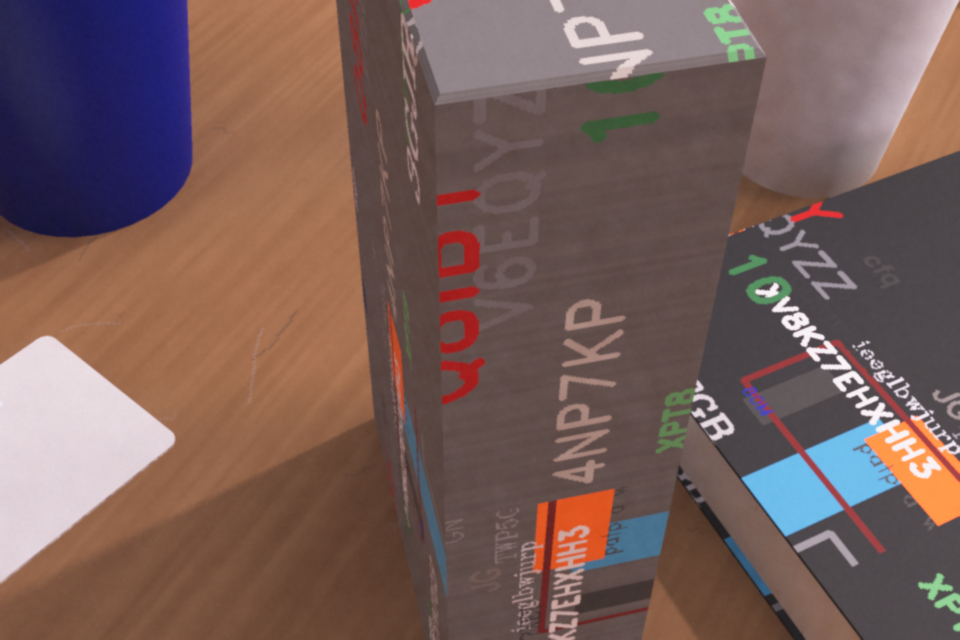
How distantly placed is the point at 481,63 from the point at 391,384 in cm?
12.1

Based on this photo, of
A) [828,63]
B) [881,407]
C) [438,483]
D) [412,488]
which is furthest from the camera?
[828,63]

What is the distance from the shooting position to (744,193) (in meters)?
0.378

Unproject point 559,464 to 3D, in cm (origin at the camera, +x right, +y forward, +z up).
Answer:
(1.2, 19.3, -2.2)

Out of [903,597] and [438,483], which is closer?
[438,483]

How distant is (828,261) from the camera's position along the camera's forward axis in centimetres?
32.2

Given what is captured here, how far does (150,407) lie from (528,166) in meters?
0.202

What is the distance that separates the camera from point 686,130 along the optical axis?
0.485ft

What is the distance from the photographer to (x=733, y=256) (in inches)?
12.71

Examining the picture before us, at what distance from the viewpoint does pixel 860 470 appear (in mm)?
279

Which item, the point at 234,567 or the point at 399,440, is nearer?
the point at 399,440

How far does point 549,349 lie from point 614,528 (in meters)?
0.052

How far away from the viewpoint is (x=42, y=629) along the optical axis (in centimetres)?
28.1

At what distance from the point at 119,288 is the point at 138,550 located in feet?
0.283

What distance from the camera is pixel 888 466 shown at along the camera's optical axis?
280mm

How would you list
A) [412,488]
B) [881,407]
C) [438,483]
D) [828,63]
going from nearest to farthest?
[438,483], [412,488], [881,407], [828,63]

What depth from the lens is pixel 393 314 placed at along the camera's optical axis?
223 millimetres

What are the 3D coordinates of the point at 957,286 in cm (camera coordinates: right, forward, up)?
(12.0, 31.6, 0.8)

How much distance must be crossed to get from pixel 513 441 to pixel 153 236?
208mm

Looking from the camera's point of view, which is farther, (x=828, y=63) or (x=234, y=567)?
(x=828, y=63)

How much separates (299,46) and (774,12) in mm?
167

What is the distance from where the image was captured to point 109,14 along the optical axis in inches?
12.10

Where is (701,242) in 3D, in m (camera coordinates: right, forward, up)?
(0.029, 0.163, 0.010)
